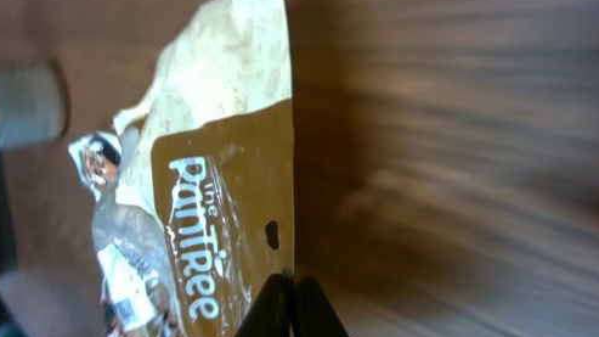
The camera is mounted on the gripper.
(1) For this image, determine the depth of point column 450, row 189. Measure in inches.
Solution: Approximately 4.7 in
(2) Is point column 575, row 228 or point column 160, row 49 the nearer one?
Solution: Point column 575, row 228
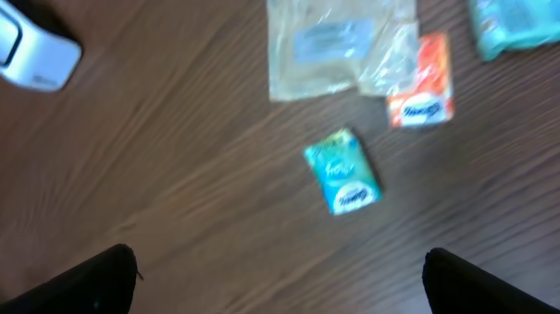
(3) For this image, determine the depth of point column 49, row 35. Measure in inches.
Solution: Approximately 15.1 in
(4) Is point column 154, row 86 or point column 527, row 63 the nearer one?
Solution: Point column 527, row 63
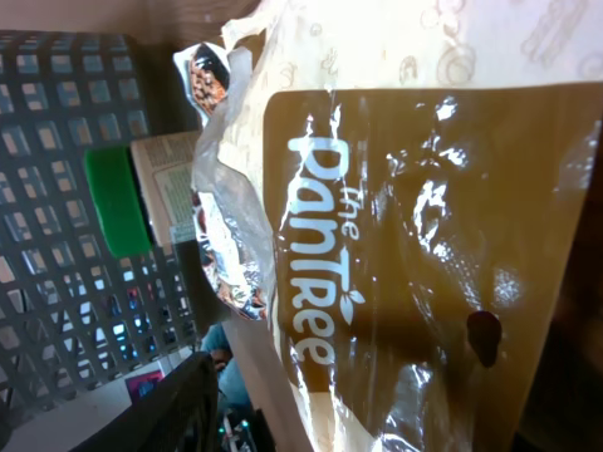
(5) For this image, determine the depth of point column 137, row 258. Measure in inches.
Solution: Approximately 16.4 in
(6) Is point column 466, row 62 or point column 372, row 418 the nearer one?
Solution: Point column 466, row 62
